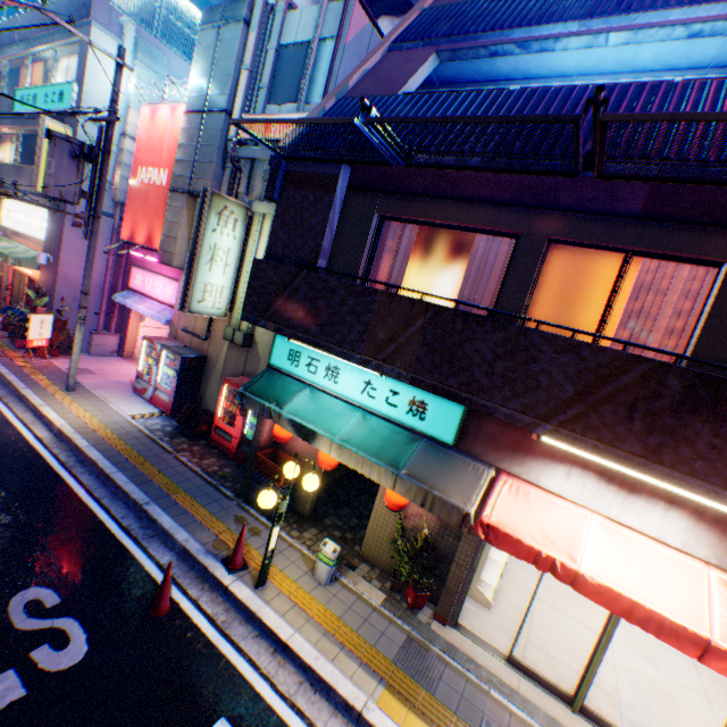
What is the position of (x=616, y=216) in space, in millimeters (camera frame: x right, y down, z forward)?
(3558, -2071, 5117)

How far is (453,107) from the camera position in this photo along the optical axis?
5.80 m

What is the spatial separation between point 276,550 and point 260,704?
2.62 metres

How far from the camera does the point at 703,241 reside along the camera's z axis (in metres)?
4.69

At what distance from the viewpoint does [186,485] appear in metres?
8.47

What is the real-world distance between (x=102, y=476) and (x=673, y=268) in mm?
11425

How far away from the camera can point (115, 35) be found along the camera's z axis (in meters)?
13.3

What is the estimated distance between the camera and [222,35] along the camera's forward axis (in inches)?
436

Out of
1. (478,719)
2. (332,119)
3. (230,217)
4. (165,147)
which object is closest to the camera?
(332,119)

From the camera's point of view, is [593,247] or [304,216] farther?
[304,216]

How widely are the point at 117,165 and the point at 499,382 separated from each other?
16.8 metres

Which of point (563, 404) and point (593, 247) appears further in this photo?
point (593, 247)

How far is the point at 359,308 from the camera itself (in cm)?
575

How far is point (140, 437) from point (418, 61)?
11105mm

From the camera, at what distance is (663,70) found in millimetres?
6367

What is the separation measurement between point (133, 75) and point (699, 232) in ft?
59.4

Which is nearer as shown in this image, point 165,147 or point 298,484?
point 298,484

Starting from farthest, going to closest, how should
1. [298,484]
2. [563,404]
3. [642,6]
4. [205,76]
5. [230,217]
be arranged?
[205,76], [230,217], [298,484], [642,6], [563,404]

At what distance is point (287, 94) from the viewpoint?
1044cm

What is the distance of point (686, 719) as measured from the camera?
6059 millimetres

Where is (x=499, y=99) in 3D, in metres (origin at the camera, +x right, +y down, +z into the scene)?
(2.07, -4.02, 5.54)

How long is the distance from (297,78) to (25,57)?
48.4ft

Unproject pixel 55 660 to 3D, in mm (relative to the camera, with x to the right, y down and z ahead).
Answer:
(-3911, 3767, 4609)
